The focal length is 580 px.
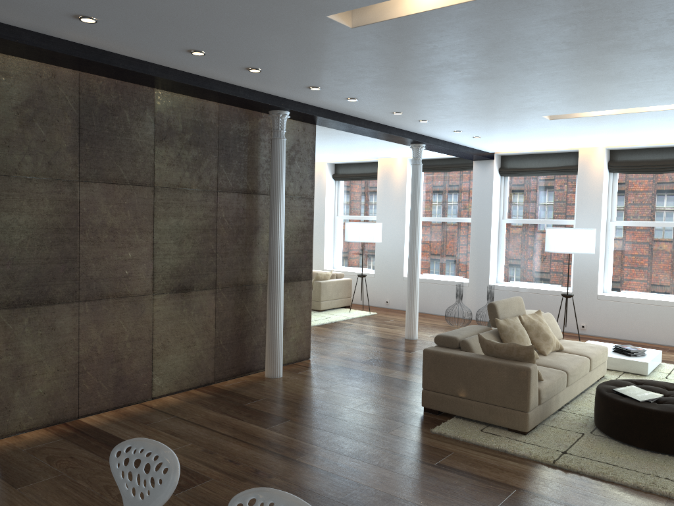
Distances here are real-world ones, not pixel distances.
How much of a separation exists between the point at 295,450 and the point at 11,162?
3057mm

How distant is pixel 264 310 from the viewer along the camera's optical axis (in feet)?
21.7

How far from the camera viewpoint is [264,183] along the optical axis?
652cm

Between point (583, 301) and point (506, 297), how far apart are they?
4.25 feet

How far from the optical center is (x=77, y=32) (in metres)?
4.08

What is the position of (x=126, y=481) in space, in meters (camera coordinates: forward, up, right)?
(2.29, -0.90, -0.83)

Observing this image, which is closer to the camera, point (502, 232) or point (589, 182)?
point (589, 182)

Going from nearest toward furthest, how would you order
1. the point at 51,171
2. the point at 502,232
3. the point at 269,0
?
the point at 269,0, the point at 51,171, the point at 502,232

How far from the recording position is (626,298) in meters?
9.07

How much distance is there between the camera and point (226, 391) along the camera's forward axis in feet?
19.2

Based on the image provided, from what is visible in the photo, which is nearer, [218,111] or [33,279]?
[33,279]

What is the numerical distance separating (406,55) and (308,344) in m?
3.97

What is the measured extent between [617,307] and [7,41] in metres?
8.73

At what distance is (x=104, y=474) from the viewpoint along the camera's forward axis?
12.8 feet

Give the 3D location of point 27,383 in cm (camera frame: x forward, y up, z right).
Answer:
(459, -102, -244)

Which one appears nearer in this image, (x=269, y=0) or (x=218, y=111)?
(x=269, y=0)

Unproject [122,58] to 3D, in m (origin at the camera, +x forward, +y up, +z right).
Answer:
(4.62, 1.53, -1.70)

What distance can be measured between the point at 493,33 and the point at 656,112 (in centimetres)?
347

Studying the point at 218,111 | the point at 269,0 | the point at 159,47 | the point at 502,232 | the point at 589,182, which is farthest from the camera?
the point at 502,232

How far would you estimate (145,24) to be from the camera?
12.7 ft

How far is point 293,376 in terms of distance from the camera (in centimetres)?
648

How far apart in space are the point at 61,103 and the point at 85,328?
1.86 m

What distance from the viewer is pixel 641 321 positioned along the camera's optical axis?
8950 mm
